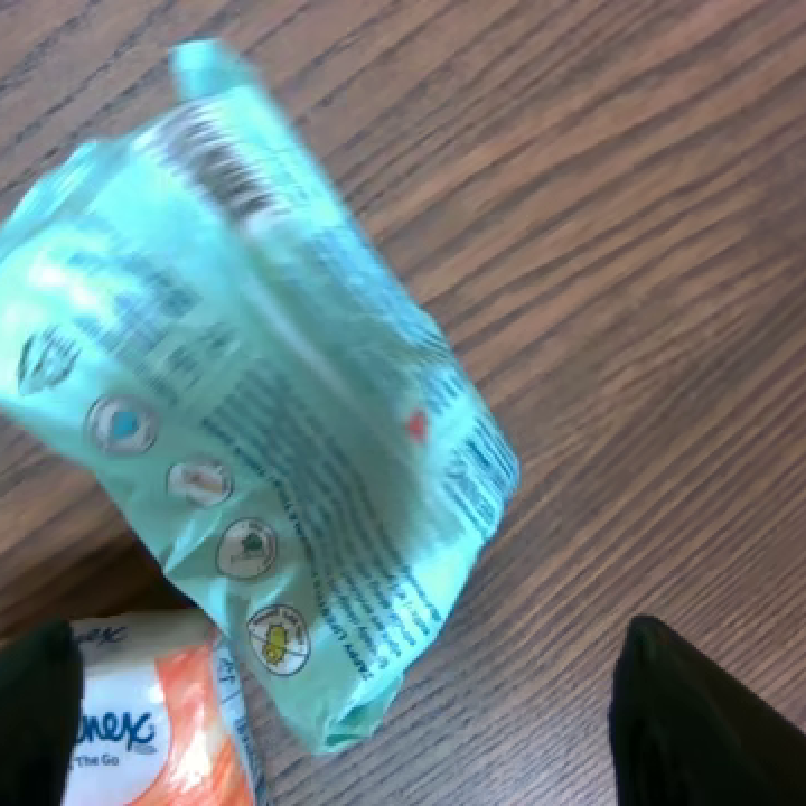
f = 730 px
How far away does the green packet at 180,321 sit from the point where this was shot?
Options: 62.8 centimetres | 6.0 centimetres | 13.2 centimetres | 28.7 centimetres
13.2 centimetres
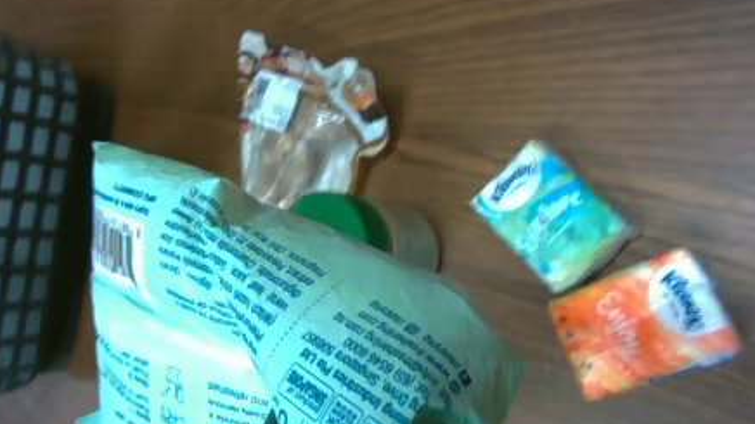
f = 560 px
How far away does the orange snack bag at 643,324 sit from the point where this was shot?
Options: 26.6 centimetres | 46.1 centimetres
26.6 centimetres
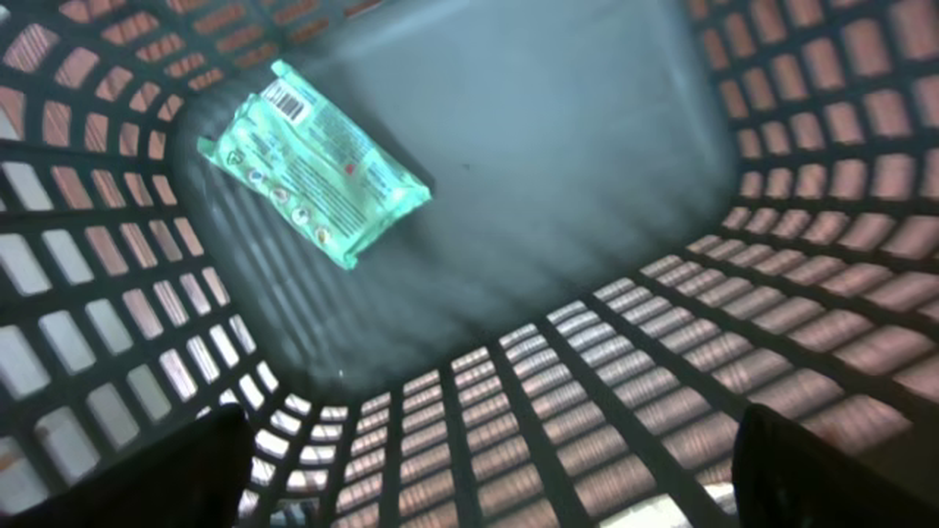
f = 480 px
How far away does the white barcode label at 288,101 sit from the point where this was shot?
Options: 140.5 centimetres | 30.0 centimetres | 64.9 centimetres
30.0 centimetres
